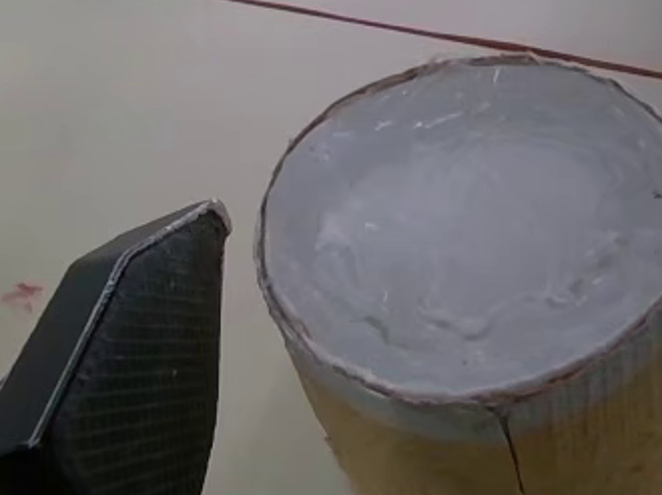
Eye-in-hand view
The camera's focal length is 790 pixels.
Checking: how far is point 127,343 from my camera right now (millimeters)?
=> The depth is 75 mm.
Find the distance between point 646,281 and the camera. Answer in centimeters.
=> That's 7.8 cm.
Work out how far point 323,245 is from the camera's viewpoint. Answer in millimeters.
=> 91 mm or so.
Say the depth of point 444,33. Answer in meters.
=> It's roughly 0.258 m from the lens.
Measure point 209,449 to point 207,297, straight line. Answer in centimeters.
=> The distance is about 1.7 cm.
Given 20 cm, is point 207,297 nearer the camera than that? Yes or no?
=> Yes
